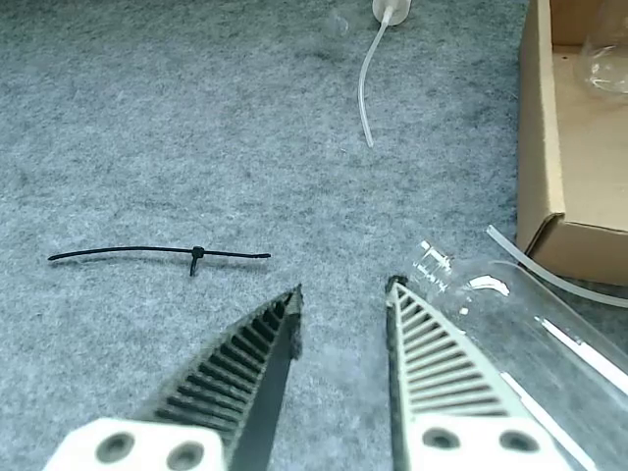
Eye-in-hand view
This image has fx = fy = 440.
Input: Depth to the point at x=497, y=282, please. A rough figure will do.
Output: Maybe 0.19 metres.
Input: The cardboard box at x=539, y=146 is how far from the camera? A rough figure will do.
Output: I'd estimate 0.18 metres.
Input: Tell me the distance between the cardboard box at x=539, y=146 and the point at x=99, y=184. A rough figure will do.
Output: roughly 0.21 metres
Input: what depth is the point at x=99, y=184 at
A rough figure will do.
Output: The camera is 0.24 metres from the point at x=99, y=184.
Input: Which has the lower depth value, the point at x=174, y=417 or the point at x=389, y=153?
Output: The point at x=174, y=417 is closer.
Input: quick q: the point at x=584, y=143 under 0.09 metres from the cam?
Output: No.
